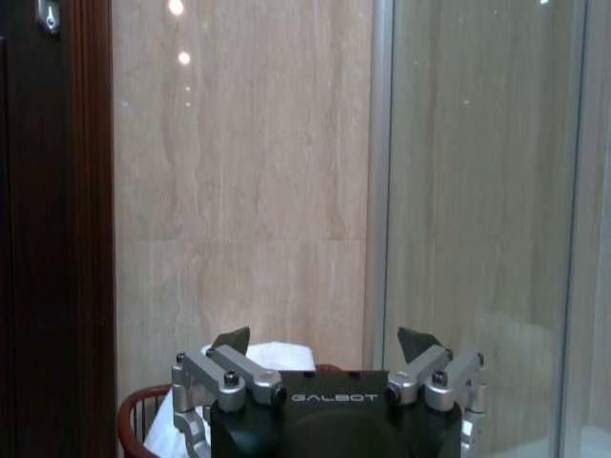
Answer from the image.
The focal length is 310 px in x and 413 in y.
The white towel seen at (278, 356) lies at roughly 22 in from the camera.
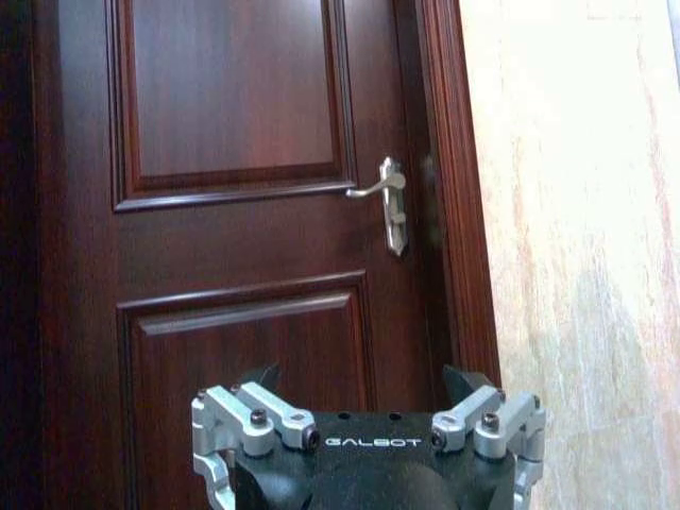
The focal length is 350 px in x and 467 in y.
The door seen at (245, 213) lies at roughly 25 in from the camera.
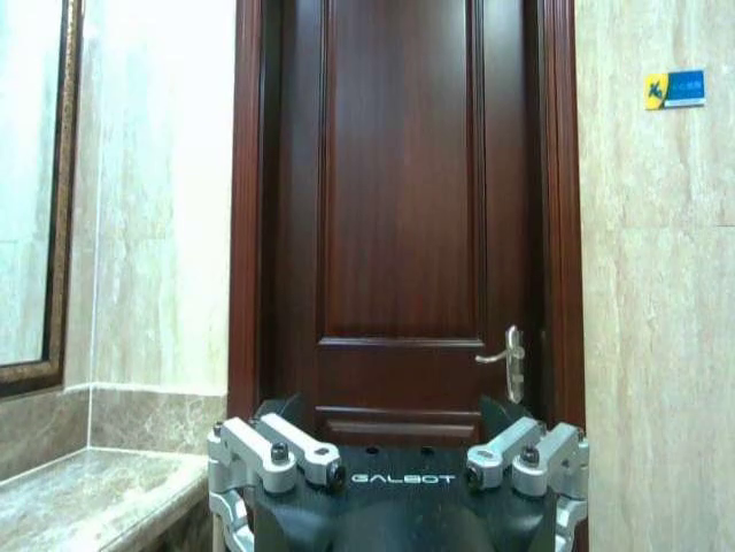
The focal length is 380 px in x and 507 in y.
The door handle seen at (509, 360) lies at roughly 36 in from the camera.
